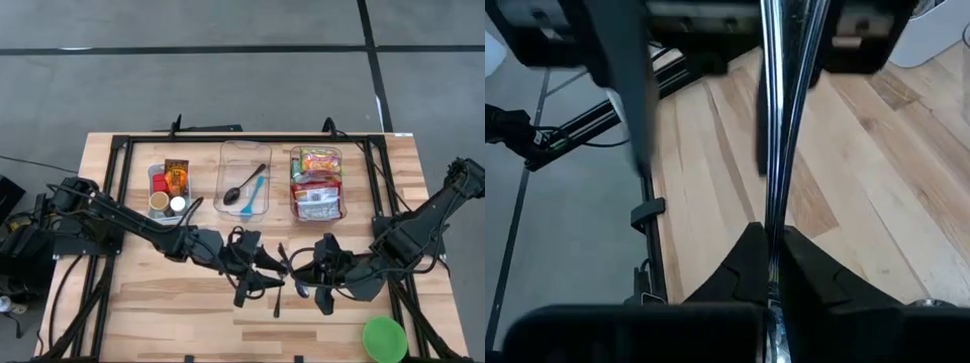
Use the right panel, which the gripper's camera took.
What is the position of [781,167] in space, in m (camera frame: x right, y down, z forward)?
(0.016, -0.004, 0.094)

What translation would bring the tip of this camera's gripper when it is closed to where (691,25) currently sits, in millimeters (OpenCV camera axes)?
(-32, -90, 42)

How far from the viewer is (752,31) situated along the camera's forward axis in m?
0.155

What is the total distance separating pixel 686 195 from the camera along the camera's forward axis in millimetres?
497

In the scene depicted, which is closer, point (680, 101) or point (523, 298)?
point (680, 101)

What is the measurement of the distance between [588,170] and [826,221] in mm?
2071

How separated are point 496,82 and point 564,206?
276.7cm

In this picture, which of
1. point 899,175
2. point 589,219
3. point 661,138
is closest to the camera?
point 899,175

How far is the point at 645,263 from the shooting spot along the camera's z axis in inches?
17.82

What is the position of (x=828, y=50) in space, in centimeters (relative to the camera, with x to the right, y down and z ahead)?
(5.1, -6.6, 16.1)

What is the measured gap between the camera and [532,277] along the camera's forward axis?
6.069 feet

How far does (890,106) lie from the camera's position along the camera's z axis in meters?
0.427

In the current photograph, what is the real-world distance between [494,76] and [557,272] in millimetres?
3393

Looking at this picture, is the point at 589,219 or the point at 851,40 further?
the point at 589,219

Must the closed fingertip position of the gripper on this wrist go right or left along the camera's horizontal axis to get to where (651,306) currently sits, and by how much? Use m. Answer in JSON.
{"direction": "left", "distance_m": 0.024}

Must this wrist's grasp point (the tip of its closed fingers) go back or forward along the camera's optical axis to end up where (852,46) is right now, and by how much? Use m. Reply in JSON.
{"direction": "forward", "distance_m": 0.058}

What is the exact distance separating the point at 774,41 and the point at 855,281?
0.199 feet

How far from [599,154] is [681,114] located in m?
1.802

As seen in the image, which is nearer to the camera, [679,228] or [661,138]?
[679,228]

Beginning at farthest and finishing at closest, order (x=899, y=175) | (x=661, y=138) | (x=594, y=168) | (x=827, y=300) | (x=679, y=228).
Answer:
(x=594, y=168) → (x=661, y=138) → (x=679, y=228) → (x=899, y=175) → (x=827, y=300)

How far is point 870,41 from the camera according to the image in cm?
16.0

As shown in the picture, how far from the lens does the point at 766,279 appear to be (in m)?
0.067

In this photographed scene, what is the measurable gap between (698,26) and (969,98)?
0.387 metres

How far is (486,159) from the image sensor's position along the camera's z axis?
2901 mm

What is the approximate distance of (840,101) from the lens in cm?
46.8

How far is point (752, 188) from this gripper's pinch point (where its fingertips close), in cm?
34.4

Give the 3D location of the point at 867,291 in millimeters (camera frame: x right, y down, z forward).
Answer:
(27, 21, 61)
